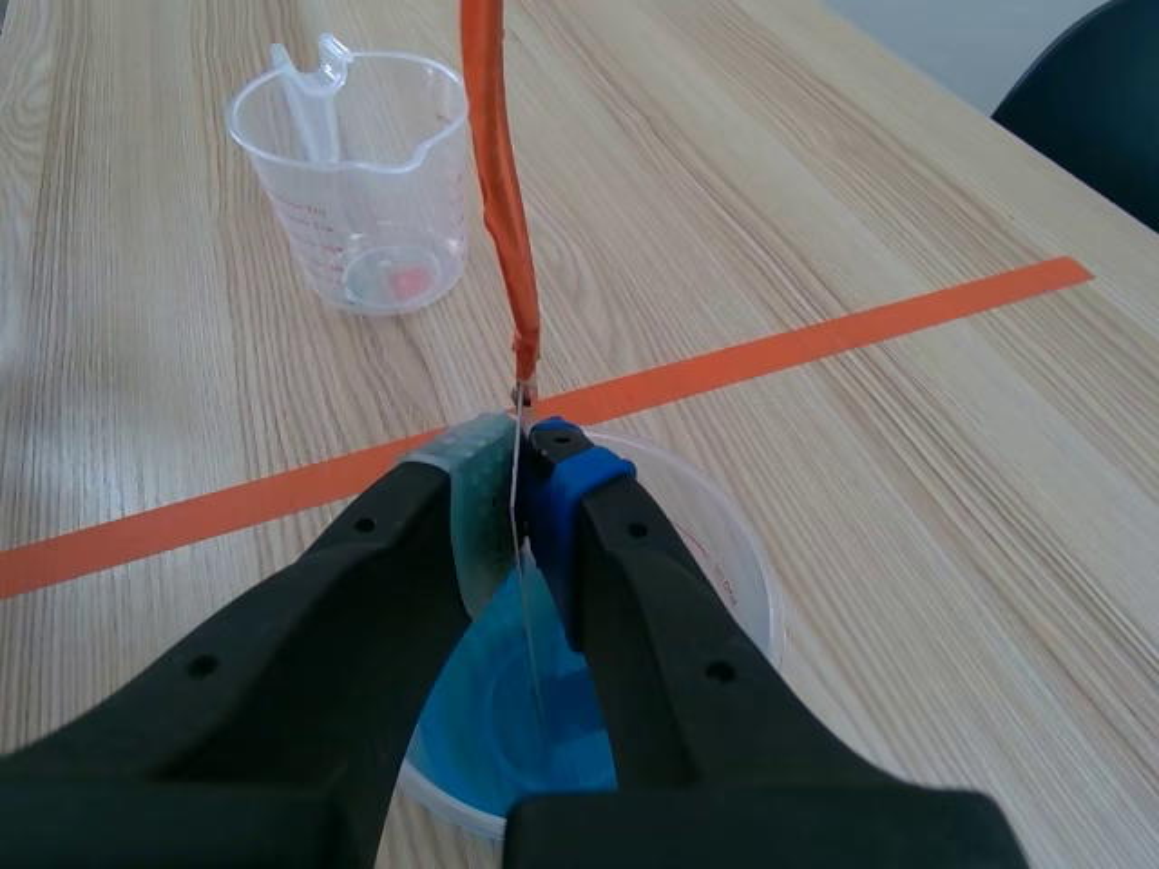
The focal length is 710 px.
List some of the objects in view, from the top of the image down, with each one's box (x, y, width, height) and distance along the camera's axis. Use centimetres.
dark chair: [994, 0, 165, 232]; 46.6 cm
clear plastic measuring cup: [228, 34, 239, 279]; 33.3 cm
orange tape strip: [0, 257, 1092, 342]; 24.7 cm
clear plastic bowl: [398, 429, 386, 409]; 25.9 cm

